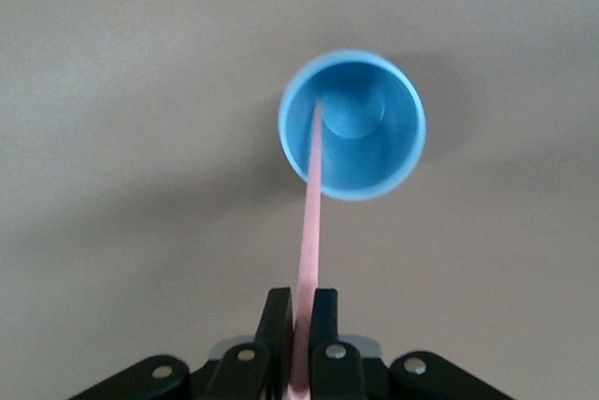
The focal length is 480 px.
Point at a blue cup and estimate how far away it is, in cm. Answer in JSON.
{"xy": [373, 111], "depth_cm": 34.8}
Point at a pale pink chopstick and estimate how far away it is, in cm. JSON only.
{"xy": [310, 283], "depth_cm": 15.8}
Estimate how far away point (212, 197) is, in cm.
38.1
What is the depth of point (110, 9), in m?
0.359
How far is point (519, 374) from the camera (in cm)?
39.2
